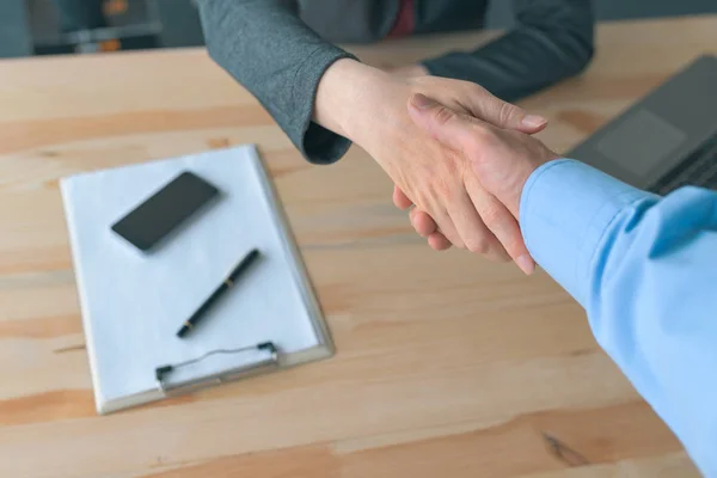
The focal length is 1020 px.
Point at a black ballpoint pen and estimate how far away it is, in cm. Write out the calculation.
Position in the image: (218, 293)
Opposite edges: (178, 336), (257, 250)
Span in pixels = sqrt((257 - 178)**2 + (336 - 250)**2) = 117 px
Actual span ~ 11.7 cm
Depth = focal length * actual span / span in pixels = 1020 * 11.7 / 117 = 102.0 cm
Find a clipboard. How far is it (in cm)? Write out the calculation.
Position in the image: (184, 279)
Opposite edges: (72, 245), (328, 331)
Span in pixels = sqrt((328 - 72)**2 + (331 - 245)**2) = 270 px
Actual span ~ 27.6 cm
Depth = focal length * actual span / span in pixels = 1020 * 27.6 / 270 = 104.3 cm
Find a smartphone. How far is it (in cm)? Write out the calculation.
Position in the image: (165, 210)
Opposite edges: (124, 238), (207, 182)
Span in pixels = sqrt((207 - 124)**2 + (238 - 182)**2) = 100 px
Actual span ~ 10.7 cm
Depth = focal length * actual span / span in pixels = 1020 * 10.7 / 100 = 109.1 cm
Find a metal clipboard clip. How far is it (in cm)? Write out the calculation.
Position in the image: (216, 377)
Opposite edges: (157, 384), (277, 356)
Span in pixels = sqrt((277 - 157)**2 + (384 - 356)**2) = 123 px
Actual span ~ 12.0 cm
Depth = focal length * actual span / span in pixels = 1020 * 12.0 / 123 = 99.5 cm
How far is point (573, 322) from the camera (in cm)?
107.3
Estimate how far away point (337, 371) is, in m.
1.011
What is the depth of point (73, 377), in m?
0.985
